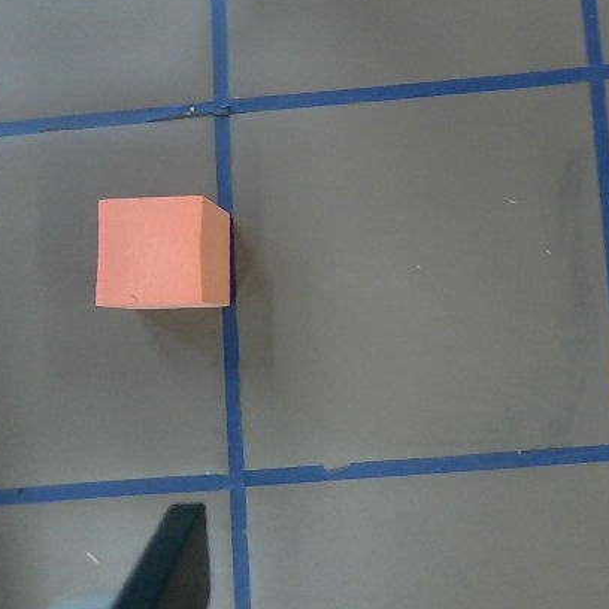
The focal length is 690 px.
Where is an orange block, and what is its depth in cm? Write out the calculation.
Pixel: (161, 245)
Endpoints: (99, 252), (229, 252)
Size in the image = 229 - 99 = 130 px
Real size: about 7.7 cm
Depth = focal length * real size / size in the image = 690 * 7.7 / 130 = 40.9 cm
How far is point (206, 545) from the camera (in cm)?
14.7
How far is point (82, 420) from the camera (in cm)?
43.9
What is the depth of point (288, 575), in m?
0.42
